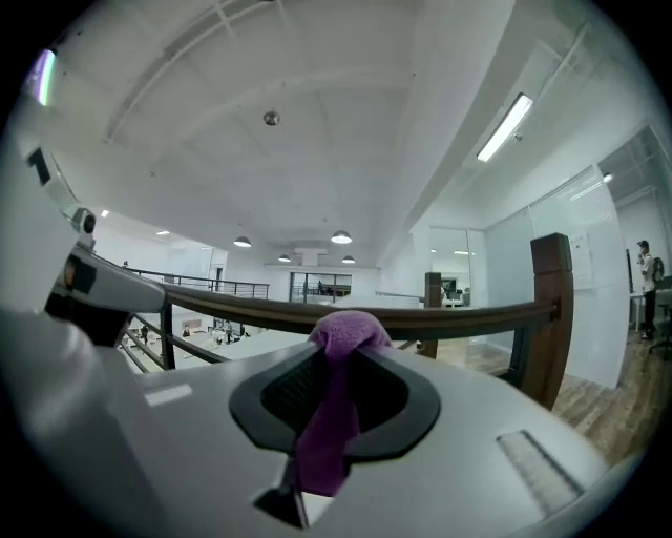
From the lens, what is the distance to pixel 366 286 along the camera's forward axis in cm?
748.6

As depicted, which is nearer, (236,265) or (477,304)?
(477,304)

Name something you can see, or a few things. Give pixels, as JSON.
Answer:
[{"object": "single purple cloth", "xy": [345, 330]}, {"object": "strip light", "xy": [509, 126]}, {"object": "brown post", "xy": [551, 306]}]

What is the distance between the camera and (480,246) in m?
2.58

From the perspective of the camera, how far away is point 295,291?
27.258ft

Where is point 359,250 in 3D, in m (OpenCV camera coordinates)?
(0.930, -0.615, 7.261)

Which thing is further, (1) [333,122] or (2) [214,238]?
(2) [214,238]

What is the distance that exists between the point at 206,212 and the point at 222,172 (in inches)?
67.55

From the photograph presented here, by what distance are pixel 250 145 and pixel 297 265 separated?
5979mm

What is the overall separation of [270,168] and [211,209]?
2774 mm

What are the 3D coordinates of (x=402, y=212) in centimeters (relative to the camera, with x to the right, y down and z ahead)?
(102.8, -83.3, 240.5)

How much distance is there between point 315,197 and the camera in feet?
13.92

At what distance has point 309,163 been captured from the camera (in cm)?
304.4

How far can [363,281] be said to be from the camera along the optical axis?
7.57m

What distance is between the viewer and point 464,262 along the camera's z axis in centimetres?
599.5

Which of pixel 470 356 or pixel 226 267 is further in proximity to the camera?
pixel 226 267

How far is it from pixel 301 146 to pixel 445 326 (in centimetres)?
345.5

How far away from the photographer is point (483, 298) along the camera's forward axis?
2408 millimetres
